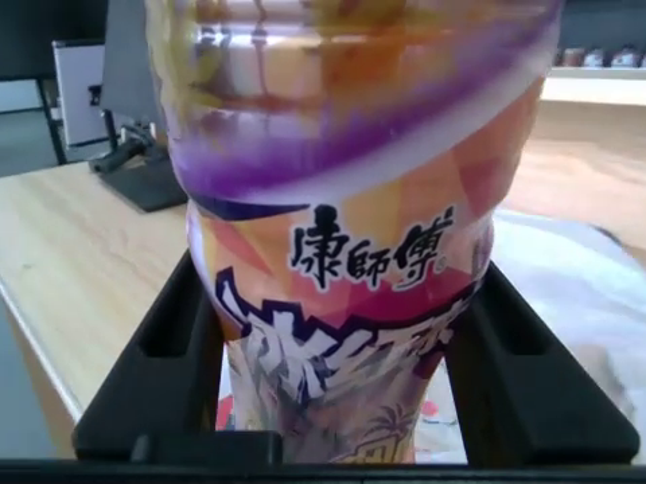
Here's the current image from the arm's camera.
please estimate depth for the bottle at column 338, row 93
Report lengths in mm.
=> The camera is 57 mm from the bottle at column 338, row 93.
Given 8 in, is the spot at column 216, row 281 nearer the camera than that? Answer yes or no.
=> yes
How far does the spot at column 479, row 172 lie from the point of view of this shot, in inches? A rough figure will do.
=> 3 in from the camera.
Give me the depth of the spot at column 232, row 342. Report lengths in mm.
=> Looks like 95 mm.
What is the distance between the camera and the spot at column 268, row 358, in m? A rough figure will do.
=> About 0.09 m from the camera.
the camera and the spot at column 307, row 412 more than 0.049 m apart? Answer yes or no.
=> yes
